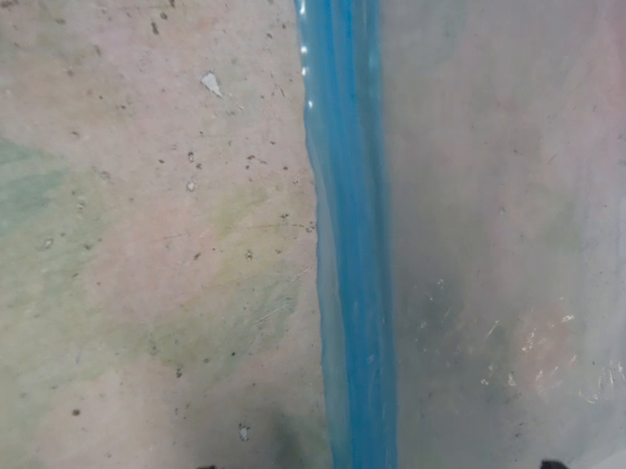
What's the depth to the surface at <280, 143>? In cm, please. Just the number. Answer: 14.1
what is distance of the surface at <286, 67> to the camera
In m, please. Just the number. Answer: 0.141
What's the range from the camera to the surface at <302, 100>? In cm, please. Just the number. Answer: 14.3
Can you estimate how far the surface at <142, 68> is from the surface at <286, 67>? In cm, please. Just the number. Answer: 4.4
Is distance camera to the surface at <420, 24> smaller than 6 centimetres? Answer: no
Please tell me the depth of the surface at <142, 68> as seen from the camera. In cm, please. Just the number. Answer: 12.7
